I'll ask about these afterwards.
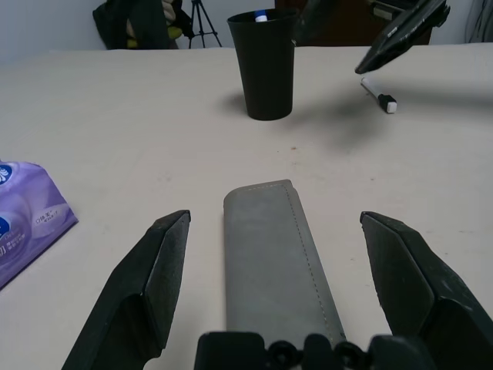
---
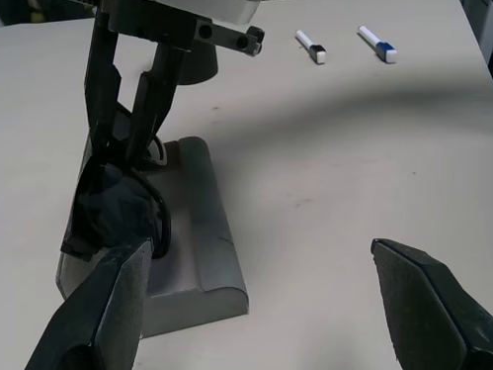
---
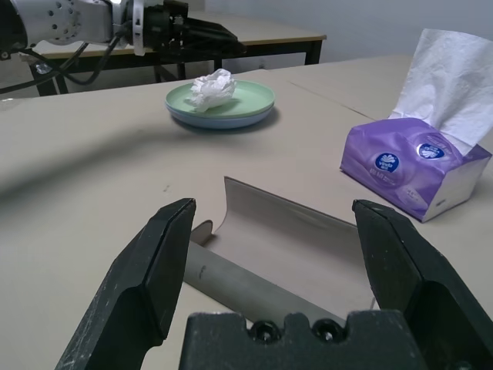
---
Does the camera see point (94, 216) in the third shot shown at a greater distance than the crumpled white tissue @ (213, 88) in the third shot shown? No.
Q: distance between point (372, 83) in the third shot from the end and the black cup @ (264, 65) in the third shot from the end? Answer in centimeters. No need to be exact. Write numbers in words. Eighteen centimetres.
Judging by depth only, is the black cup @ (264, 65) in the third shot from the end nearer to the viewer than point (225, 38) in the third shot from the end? Yes.
